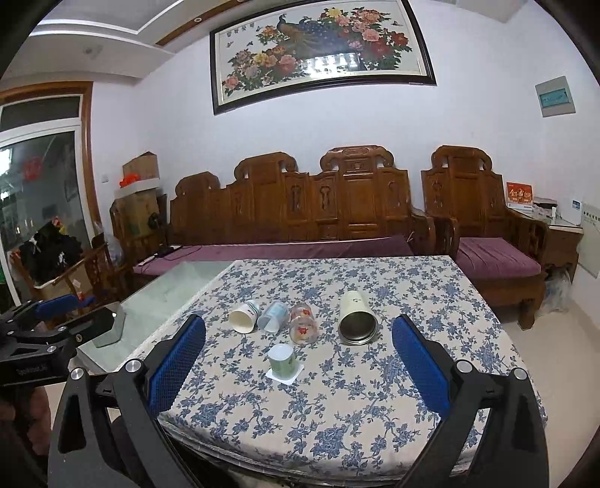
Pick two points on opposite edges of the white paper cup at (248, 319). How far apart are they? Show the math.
Real size ≈ 6.9 cm
Edge pixels: (237, 306), (254, 327)
Size in pixels = √((254 − 237)² + (327 − 306)²) = 27 px
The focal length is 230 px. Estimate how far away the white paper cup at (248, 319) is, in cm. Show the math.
Depth = focal length × real size ÷ size in pixels = 230 × 6.9 ÷ 27 = 58.8 cm
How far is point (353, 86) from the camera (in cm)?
132.0
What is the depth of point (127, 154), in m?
1.925
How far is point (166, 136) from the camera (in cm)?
185.6
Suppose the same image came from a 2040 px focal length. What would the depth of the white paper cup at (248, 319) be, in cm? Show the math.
Depth = focal length × real size ÷ size in pixels = 2040 × 6.9 ÷ 27 = 521.3 cm
